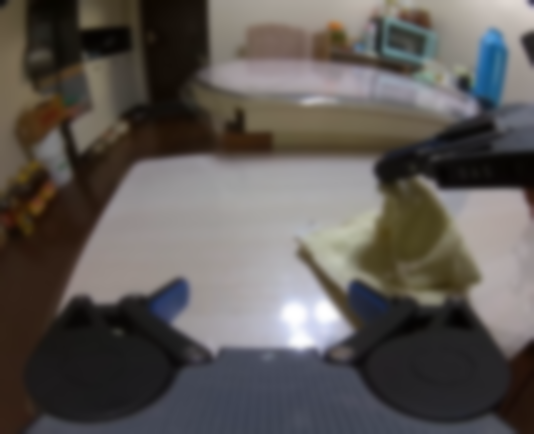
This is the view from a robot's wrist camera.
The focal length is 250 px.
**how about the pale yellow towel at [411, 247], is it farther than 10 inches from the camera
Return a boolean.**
false

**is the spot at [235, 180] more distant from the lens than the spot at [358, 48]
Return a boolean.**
false

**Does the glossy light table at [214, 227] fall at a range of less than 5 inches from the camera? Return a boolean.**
false

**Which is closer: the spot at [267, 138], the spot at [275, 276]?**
spot at [275, 276]

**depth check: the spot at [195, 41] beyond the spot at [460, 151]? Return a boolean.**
true

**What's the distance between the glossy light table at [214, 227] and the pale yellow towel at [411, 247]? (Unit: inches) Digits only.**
7.7

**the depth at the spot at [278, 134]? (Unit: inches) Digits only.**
16.0

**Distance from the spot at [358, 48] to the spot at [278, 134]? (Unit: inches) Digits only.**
63.0

